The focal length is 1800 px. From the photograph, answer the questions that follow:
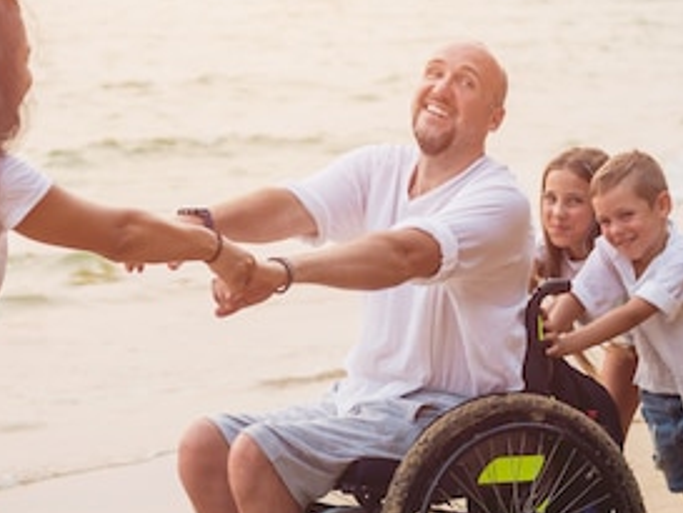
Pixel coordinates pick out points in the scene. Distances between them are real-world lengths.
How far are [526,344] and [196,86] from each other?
21.0 meters

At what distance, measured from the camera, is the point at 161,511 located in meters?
6.61

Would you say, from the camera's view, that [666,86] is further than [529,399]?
Yes

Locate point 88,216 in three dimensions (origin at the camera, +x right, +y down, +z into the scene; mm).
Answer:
(-495, -78, 3539)

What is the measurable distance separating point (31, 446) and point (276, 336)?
2.28m

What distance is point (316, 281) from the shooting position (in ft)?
13.2

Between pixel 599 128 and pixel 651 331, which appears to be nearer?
pixel 651 331

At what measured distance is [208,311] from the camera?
10.7 m

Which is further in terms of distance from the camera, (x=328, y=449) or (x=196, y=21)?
(x=196, y=21)

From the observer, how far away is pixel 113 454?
7512 millimetres

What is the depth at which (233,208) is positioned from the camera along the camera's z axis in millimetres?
4503

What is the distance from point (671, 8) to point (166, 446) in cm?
3307

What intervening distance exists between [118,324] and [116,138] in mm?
9616

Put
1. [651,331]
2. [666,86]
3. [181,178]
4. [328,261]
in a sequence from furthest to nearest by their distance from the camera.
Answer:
[666,86]
[181,178]
[651,331]
[328,261]

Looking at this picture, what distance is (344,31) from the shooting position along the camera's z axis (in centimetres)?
3351

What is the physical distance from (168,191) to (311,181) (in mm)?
12180

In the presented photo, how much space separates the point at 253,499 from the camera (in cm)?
398

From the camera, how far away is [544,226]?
16.8 feet

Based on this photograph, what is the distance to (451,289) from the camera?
4217 millimetres

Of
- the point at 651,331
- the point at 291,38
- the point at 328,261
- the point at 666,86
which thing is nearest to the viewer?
the point at 328,261

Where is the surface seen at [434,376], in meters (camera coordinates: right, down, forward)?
(0.22, 0.28, 4.25)

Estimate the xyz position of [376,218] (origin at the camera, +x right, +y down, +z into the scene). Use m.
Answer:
(0.09, -0.09, 4.53)

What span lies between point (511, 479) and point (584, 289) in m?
0.74
